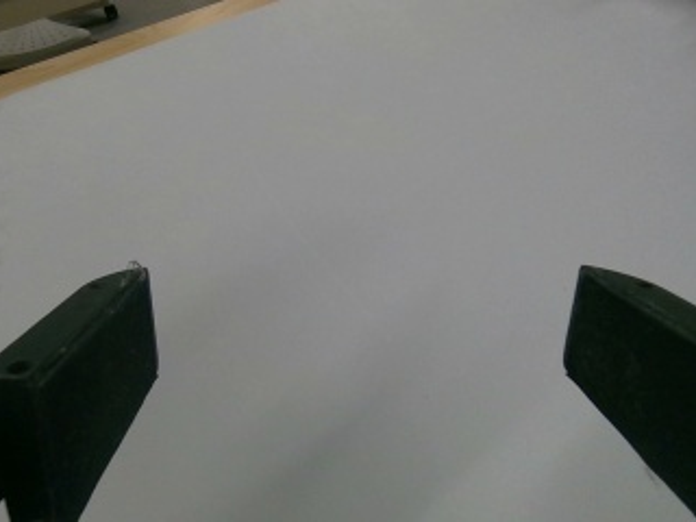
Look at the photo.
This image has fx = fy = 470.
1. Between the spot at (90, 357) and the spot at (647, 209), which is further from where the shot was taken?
The spot at (647, 209)
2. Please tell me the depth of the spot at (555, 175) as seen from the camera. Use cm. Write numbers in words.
Twenty-four centimetres
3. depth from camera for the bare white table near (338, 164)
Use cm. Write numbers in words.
Twenty-five centimetres
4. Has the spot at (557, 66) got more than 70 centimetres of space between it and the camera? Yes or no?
No
